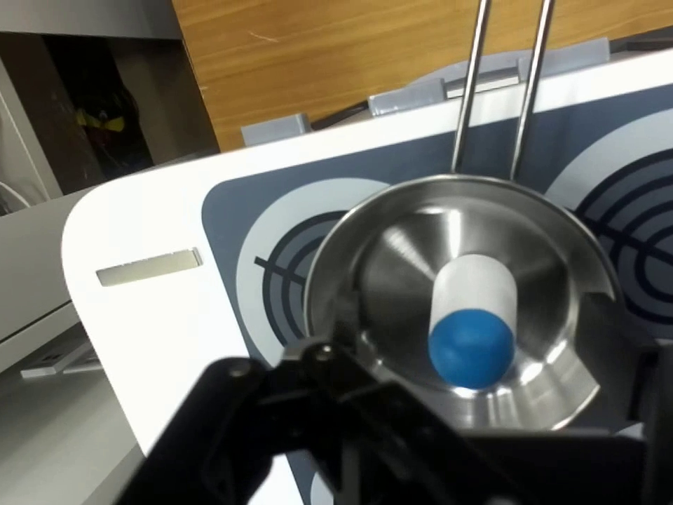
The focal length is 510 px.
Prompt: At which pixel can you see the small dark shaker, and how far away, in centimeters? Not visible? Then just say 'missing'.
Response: missing

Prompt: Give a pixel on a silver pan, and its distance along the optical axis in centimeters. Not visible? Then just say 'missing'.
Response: 388,281, 22.0 centimeters

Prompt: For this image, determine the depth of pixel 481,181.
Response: About 16.8 centimeters.

